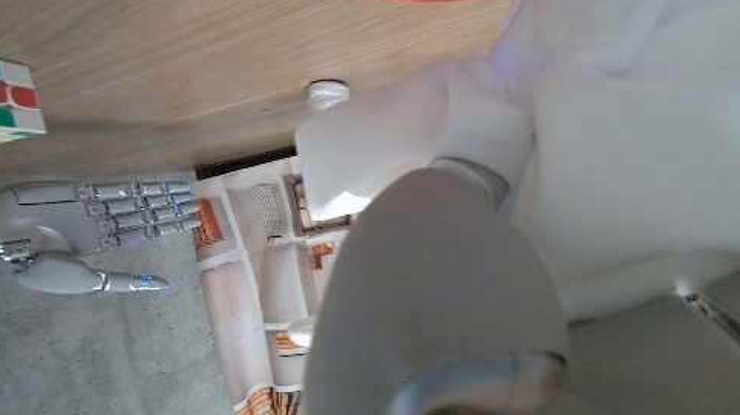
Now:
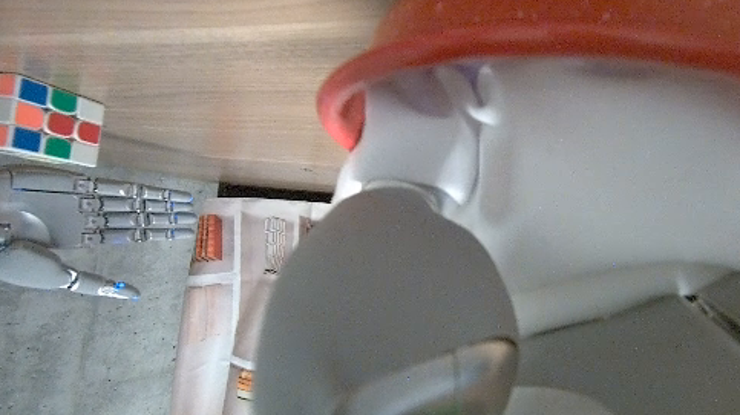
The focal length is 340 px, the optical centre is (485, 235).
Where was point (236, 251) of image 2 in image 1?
[234, 228]
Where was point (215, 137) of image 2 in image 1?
[157, 84]
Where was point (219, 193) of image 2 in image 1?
[199, 176]
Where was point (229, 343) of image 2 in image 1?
[257, 314]
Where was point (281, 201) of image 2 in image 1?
[259, 166]
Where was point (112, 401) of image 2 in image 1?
[173, 390]
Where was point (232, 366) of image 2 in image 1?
[267, 333]
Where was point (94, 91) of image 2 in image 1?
[10, 50]
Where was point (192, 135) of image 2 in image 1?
[134, 91]
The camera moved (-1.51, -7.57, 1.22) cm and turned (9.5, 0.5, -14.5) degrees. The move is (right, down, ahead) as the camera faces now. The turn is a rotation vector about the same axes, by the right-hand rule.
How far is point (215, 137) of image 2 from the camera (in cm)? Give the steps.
Match in image 1: (157, 84)
Lens distortion: small, but non-square pixels can throw off triangulation
Depth: about 40.3 cm
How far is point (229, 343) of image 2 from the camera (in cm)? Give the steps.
Match in image 1: (257, 314)
Lens distortion: small, but non-square pixels can throw off triangulation
Depth: about 88.5 cm
